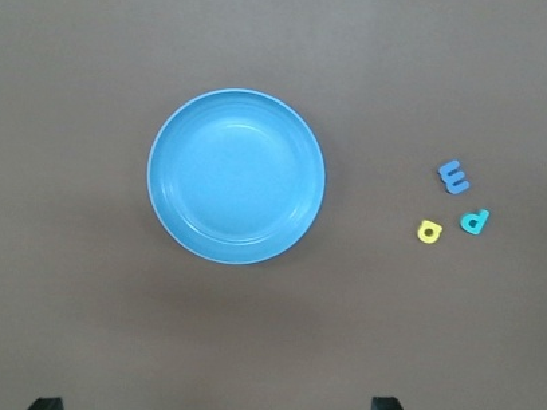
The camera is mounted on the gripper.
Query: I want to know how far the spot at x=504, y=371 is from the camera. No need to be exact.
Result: 26 in
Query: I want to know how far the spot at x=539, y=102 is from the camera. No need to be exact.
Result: 23 in
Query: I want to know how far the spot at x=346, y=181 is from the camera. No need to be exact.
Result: 24 in
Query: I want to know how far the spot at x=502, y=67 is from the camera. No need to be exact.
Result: 23 in
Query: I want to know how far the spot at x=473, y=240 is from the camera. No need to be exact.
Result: 25 in
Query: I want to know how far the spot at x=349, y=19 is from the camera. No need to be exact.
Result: 23 in
